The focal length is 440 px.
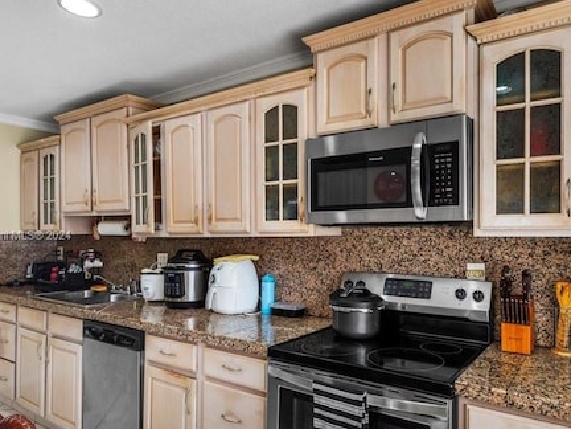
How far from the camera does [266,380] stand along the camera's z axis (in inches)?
72.2

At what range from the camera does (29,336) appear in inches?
127

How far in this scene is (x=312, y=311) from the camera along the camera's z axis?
2.47m

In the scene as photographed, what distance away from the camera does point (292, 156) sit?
2.27 m

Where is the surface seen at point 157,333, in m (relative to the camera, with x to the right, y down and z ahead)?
(-0.65, 0.61, 2.29)

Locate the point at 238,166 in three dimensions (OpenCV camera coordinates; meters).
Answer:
(-0.25, -0.27, 2.49)

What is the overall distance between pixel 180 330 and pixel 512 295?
60.2 inches

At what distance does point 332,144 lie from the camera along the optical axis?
6.76 ft

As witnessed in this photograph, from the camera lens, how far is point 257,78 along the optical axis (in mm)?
2848

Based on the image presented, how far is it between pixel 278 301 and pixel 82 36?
1778 mm

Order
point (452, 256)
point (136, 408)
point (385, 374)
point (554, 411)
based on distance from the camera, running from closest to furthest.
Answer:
point (554, 411)
point (385, 374)
point (452, 256)
point (136, 408)

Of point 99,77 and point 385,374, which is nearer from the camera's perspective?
point 385,374

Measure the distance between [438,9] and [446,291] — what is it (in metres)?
1.19

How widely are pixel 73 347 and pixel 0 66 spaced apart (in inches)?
70.6

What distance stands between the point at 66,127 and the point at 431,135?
9.88 ft

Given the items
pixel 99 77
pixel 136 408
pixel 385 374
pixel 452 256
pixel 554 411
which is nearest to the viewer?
pixel 554 411

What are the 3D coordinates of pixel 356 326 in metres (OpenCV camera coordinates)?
(0.32, 0.49, 1.89)

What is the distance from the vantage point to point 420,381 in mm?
1369

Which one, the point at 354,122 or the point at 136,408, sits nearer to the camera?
the point at 354,122

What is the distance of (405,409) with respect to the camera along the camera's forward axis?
4.56 feet

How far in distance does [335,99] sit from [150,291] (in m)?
1.81

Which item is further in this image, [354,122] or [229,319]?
[229,319]

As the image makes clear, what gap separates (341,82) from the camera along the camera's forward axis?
2058 mm
